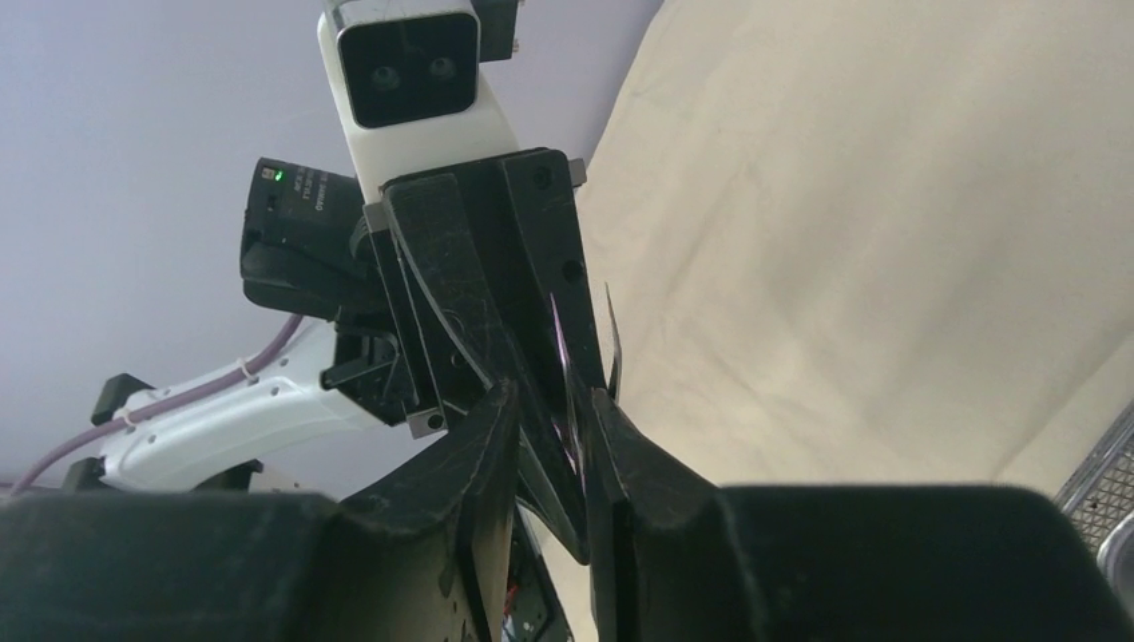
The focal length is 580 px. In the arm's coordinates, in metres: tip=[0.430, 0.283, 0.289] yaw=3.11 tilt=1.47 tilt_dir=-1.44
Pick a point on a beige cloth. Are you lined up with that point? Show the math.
Beige cloth: at (856, 199)
Spot straight below the gripper: (1010, 512)
Gap right in the image: about -0.021 m
Gap up in the image: about 0.211 m
Image right, in the arm's axes = (cos(yaw), sin(yaw)) = (cos(3.11), sin(3.11)) = (-1.000, 0.032)
Image up, in the arm's axes = (-sin(yaw), cos(yaw)) = (-0.032, -1.000)
Move = gap right * image right + gap up * image up = -0.021 * (-1.000, 0.032) + 0.211 * (-0.032, -1.000) = (0.014, -0.212) m
New position = tip + move = (0.430, 0.283) + (0.014, -0.212) = (0.444, 0.071) m
Length of the move = sqrt(0.014^2 + (-0.212)^2) = 0.212 m
Lined up (within 0.02 m)? 0.212 >= 0.02, so no
